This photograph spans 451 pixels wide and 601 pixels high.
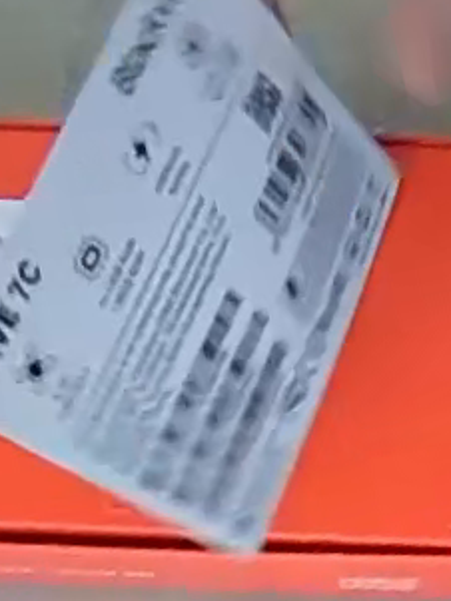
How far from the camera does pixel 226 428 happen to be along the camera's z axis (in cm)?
18.5

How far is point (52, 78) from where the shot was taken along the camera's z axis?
341mm

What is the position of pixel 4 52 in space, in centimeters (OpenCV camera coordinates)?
(-6.3, -7.1, 34.3)

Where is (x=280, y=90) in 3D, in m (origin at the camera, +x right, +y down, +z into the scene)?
(0.009, -0.034, 0.187)

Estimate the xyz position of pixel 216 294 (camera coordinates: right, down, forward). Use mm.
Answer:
(-1, -1, 181)

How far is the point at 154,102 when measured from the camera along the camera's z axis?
0.551 ft

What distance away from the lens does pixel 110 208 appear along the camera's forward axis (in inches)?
6.50

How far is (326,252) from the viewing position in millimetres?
199

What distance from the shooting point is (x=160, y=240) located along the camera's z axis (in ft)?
0.56

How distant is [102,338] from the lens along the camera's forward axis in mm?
167

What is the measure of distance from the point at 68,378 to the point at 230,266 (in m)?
0.04

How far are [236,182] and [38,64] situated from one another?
0.576ft

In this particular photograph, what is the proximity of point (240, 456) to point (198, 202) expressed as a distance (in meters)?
0.04

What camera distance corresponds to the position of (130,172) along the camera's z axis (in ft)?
0.55

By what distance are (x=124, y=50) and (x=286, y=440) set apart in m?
0.07

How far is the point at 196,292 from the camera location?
0.18m

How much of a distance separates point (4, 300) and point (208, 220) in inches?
1.51
